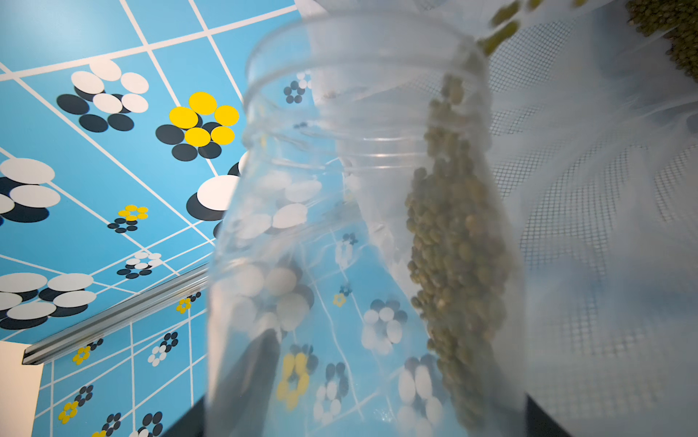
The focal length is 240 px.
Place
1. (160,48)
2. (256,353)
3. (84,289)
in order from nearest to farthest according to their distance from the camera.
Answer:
(256,353), (160,48), (84,289)

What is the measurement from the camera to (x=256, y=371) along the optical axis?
0.080 meters

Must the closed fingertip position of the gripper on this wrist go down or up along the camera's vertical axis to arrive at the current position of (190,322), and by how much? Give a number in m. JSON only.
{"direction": "down", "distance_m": 0.193}

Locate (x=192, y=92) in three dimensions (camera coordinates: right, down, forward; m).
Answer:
(-0.238, -0.148, 0.343)

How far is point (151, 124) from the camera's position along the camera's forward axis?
13.65 inches

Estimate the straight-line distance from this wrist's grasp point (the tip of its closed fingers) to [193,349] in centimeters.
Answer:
59.4

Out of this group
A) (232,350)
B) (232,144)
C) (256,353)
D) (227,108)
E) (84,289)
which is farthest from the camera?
(84,289)

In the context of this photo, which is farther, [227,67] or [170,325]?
[170,325]

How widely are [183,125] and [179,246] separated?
28.6 cm

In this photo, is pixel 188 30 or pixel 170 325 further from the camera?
pixel 170 325

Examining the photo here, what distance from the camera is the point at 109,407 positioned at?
47.2 cm

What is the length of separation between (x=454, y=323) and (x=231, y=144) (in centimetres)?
43.4

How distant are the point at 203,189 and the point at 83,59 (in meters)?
0.226

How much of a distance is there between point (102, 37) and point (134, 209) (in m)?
0.262

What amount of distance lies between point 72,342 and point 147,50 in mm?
633

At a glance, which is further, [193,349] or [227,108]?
[193,349]

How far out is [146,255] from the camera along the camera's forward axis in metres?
0.504

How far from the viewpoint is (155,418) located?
0.457 m

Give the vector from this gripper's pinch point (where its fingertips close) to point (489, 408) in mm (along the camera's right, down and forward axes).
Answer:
(37, 4, -25)

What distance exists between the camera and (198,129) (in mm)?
382

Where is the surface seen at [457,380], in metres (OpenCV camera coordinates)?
(0.034, 0.058, 0.087)

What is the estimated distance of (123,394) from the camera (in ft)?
1.576

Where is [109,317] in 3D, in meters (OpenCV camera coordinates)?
(-0.568, 0.236, 0.549)

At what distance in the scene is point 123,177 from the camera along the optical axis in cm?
37.7

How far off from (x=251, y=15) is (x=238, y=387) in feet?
1.263

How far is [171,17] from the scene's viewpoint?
28.0 centimetres

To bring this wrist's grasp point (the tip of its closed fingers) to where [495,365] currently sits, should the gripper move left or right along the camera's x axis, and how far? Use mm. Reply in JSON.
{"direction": "right", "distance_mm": 78}
